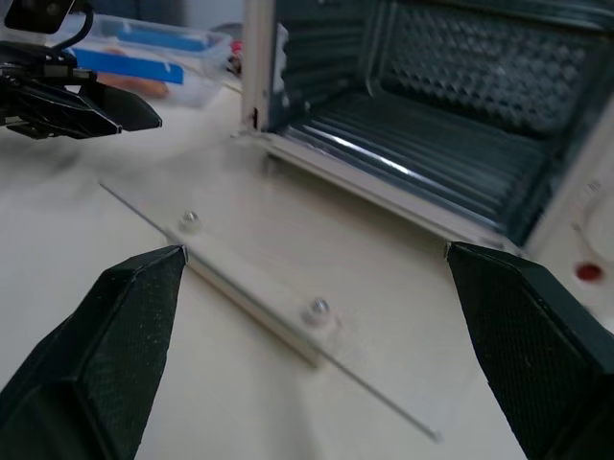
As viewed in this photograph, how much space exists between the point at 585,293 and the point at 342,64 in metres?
0.309

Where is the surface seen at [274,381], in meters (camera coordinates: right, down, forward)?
(-0.015, 0.083, 0.205)

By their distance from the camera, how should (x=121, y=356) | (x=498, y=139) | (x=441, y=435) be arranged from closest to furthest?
(x=121, y=356) → (x=441, y=435) → (x=498, y=139)

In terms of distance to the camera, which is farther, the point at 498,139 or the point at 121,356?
the point at 498,139

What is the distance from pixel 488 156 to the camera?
35.3cm

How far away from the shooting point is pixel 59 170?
33.5cm

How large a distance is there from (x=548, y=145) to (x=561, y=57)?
0.080 meters

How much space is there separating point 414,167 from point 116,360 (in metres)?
0.300

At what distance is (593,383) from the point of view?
55mm

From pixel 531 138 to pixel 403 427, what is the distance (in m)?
0.330

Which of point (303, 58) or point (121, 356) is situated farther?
point (303, 58)

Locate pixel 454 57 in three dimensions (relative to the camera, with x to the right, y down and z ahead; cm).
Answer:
(16.2, -18.3, 39.9)

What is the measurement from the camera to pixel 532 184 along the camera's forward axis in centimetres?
31.9

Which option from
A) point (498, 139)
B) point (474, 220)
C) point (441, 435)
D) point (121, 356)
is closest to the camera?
point (121, 356)

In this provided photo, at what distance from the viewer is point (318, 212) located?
0.342 metres

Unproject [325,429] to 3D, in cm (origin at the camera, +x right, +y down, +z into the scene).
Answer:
(1.2, 9.9, 18.5)

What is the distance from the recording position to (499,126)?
1.306 feet

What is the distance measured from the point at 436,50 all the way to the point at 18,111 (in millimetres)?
392

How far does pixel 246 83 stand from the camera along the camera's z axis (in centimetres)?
33.1

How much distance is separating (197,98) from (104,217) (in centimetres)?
24.6

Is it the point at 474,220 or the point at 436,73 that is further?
the point at 436,73

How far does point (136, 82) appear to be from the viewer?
447 millimetres

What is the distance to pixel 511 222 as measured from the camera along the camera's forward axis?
28.4 cm
